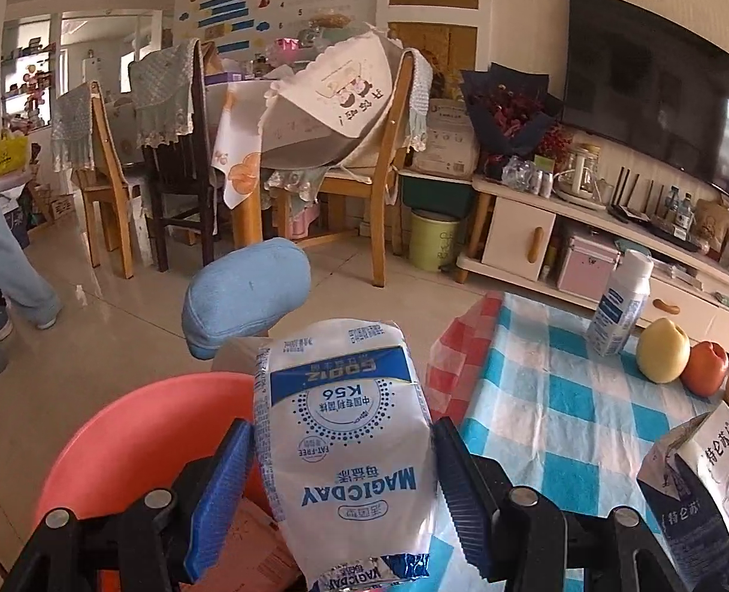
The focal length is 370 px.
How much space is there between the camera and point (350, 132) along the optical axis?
43.99 inches

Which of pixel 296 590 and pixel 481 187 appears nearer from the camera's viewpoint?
pixel 296 590

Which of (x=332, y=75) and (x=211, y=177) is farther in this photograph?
(x=211, y=177)

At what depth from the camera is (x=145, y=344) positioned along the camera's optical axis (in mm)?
1059

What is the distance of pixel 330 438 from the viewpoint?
0.105 m

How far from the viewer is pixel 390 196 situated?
1.510 meters

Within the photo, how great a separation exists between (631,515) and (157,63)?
56.88 inches

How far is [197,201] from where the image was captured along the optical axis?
136.6cm

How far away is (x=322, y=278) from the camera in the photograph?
1.509 metres

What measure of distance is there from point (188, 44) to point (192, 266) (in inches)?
38.07

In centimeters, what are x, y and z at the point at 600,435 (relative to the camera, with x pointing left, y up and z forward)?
(-23.0, -12.7, 28.3)

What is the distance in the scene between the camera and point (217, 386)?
244 millimetres

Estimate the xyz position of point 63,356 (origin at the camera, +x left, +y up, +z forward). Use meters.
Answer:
(1.042, -0.180, 0.950)

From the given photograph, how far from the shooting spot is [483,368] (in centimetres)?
35.1

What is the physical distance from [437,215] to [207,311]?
1247mm

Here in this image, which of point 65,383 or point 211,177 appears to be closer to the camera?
point 65,383

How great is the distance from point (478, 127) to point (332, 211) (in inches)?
35.79

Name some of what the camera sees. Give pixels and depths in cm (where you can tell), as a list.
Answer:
- blue-cushioned chair (248, 295): 51.3 cm
- carton (728, 494)
- pink bucket (105, 458): 19.4 cm
